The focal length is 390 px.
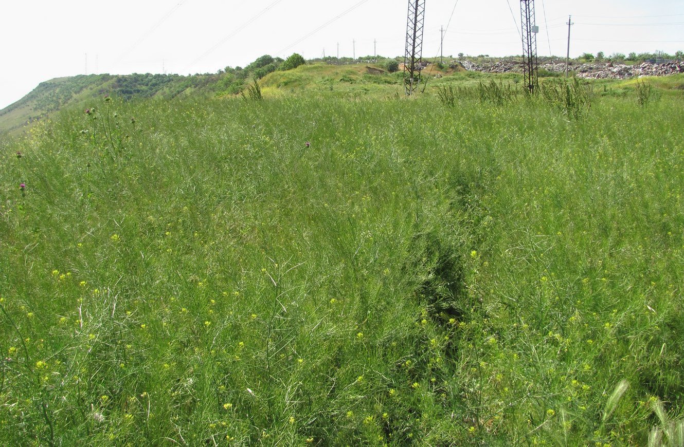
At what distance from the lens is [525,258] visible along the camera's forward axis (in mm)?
2781

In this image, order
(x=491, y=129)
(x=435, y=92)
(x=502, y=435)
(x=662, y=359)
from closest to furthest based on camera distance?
(x=502, y=435) → (x=662, y=359) → (x=491, y=129) → (x=435, y=92)

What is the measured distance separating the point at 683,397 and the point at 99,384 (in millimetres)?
2768

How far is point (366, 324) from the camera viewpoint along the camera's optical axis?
2.37m

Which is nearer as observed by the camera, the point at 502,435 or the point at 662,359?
the point at 502,435

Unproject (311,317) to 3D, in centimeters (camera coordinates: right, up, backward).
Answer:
(-17, -52, -219)

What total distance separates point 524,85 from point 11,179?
1352 cm

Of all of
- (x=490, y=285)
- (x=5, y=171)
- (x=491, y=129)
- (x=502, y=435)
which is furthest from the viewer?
(x=491, y=129)

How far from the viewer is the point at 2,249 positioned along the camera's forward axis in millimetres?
3264

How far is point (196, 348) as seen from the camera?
6.81 ft

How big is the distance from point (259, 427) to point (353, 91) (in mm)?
19362

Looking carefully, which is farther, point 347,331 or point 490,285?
point 490,285

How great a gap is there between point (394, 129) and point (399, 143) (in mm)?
794

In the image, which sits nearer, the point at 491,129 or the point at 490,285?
the point at 490,285

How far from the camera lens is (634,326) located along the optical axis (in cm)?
225

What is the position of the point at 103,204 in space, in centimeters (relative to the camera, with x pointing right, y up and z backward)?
(-253, 20, -415)

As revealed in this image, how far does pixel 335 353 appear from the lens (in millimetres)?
2148

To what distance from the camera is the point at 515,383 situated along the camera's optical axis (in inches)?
77.6

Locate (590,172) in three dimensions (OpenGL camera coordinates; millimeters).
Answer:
(2770, 571, -4379)

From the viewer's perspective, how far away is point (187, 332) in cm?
224

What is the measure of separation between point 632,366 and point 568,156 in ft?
12.5

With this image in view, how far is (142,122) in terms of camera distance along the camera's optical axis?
7004 mm

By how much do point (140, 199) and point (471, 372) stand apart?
12.2ft
